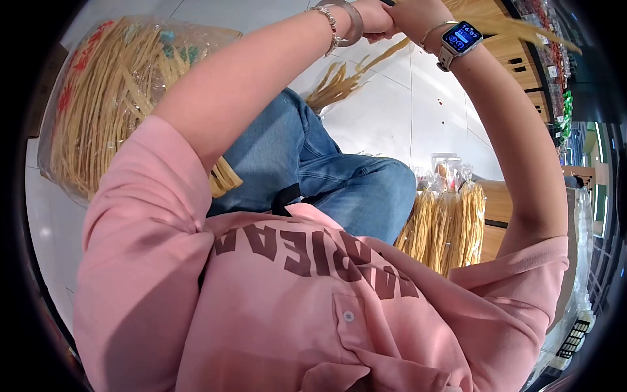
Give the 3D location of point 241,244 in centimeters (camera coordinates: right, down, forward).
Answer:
(-7.1, 4.2, 15.4)

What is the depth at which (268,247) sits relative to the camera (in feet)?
0.551

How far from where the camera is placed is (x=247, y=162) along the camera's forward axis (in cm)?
35.3

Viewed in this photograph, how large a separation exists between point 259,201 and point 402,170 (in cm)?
37.5

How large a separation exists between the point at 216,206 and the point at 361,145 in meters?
0.577

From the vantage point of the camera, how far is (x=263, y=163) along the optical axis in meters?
0.369

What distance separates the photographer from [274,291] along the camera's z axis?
13.9cm

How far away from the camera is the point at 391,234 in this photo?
1.562 ft

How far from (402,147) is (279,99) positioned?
2.070 feet

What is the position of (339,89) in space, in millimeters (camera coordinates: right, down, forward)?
(31, -252, 434)

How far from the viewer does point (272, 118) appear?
0.373m

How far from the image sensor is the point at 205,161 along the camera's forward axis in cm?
13.7

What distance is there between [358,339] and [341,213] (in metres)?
0.336

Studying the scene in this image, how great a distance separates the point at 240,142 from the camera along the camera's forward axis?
351mm

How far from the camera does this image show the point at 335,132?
71.0 centimetres

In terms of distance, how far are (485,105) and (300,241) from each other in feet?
0.792

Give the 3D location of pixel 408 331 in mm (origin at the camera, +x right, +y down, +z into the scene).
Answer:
(73, 121, 136)

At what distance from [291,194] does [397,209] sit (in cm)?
25.9
